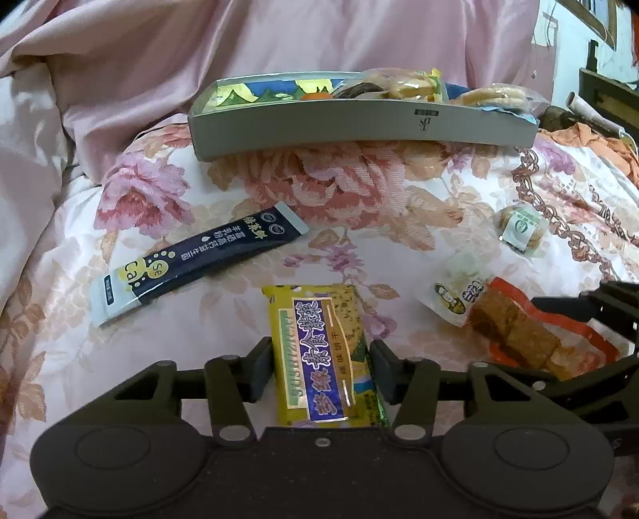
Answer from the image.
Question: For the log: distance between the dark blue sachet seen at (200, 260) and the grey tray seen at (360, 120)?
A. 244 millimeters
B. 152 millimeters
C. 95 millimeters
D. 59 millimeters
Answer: B

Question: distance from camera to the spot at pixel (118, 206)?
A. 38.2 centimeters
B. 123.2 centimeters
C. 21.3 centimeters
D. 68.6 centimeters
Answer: C

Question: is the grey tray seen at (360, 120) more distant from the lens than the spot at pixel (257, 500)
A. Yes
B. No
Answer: A

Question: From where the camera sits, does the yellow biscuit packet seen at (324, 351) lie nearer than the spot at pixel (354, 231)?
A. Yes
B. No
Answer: A

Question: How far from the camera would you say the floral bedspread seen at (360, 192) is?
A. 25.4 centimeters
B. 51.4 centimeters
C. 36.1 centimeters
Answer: A

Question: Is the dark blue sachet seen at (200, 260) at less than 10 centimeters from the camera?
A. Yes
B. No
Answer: B

